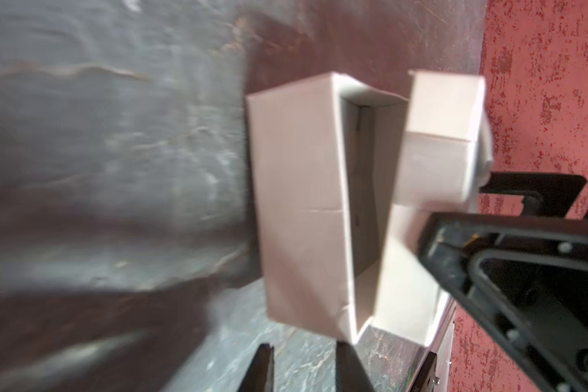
Q1. To aim at the box at (331, 131), where should the TCP go, across and up or down?
(A) 0.007 m to the right and 0.061 m down
(B) 0.007 m to the right and 0.061 m up
A1. (B)

Q2. How far away from the viewer does the box at (331, 131) sit?
(A) 0.185 m
(B) 0.126 m
(C) 0.086 m
(D) 0.059 m
A2. (C)

